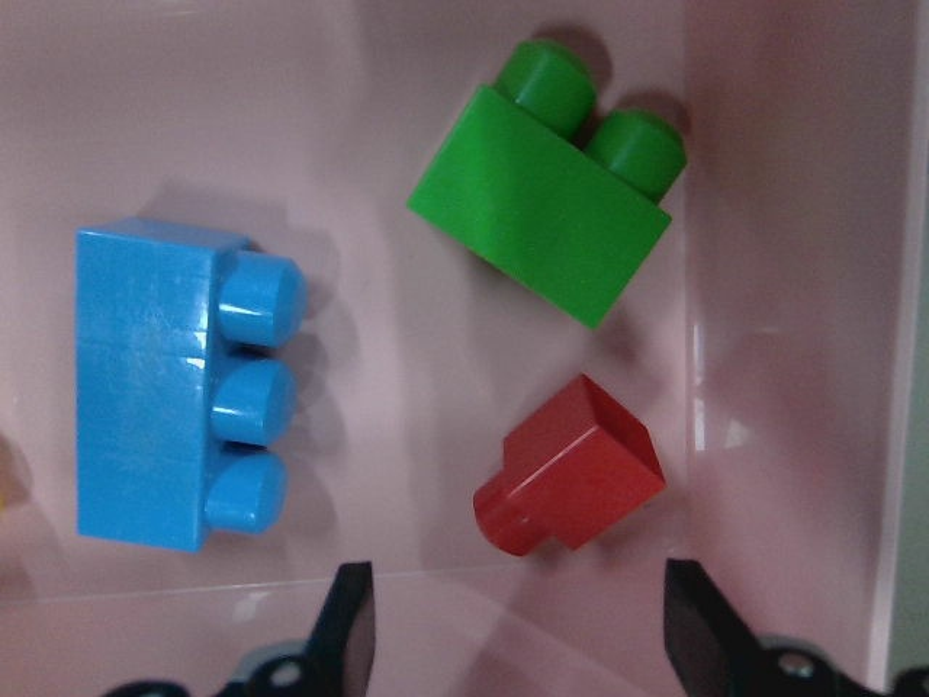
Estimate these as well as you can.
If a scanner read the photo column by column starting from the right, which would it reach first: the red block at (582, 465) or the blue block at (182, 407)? The red block
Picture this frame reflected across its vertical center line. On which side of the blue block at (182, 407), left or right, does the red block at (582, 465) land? Left
